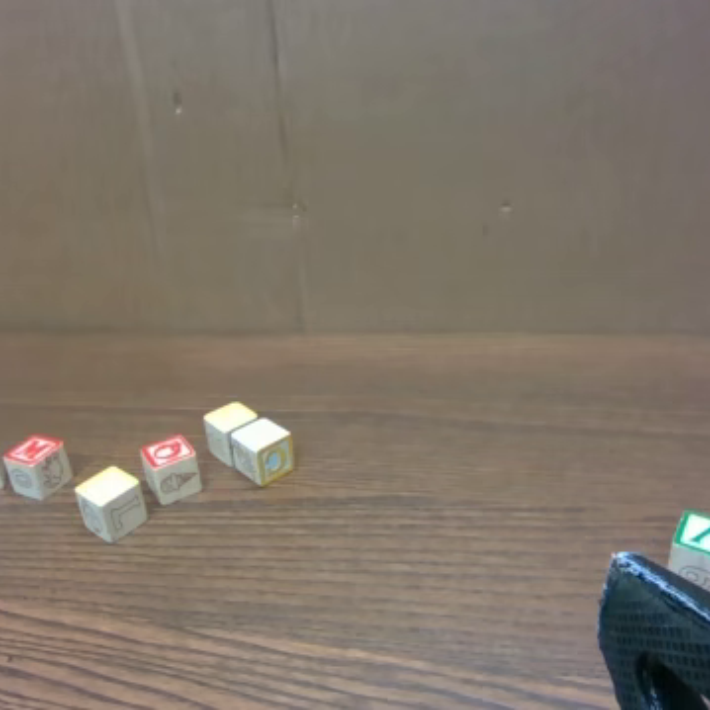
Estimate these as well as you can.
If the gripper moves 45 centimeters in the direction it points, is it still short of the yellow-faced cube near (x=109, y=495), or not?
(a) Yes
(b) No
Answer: (b) No
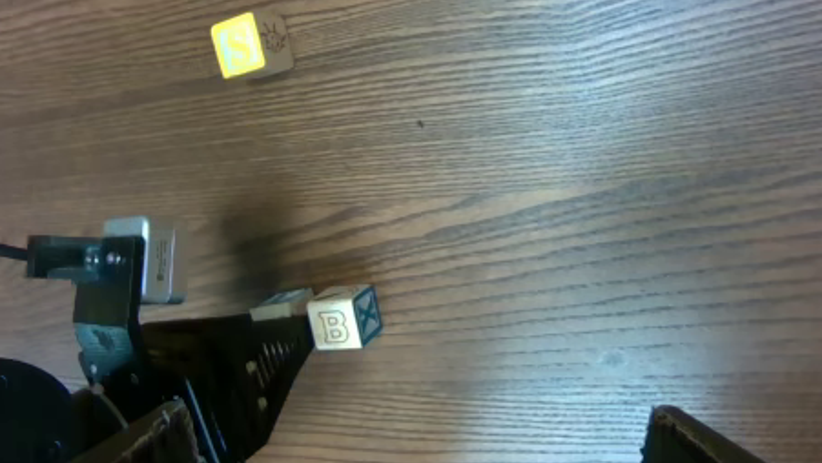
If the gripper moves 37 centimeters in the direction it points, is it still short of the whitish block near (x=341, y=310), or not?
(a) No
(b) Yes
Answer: (a) No
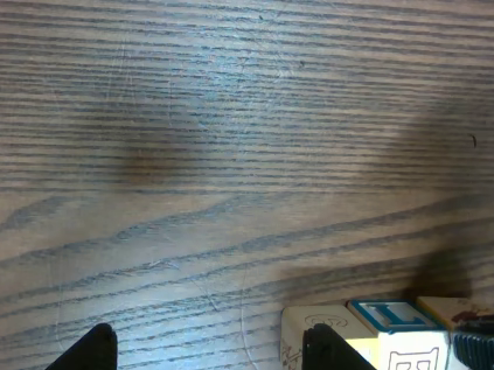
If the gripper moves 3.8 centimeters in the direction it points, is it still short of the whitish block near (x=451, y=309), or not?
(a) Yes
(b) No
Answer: (a) Yes
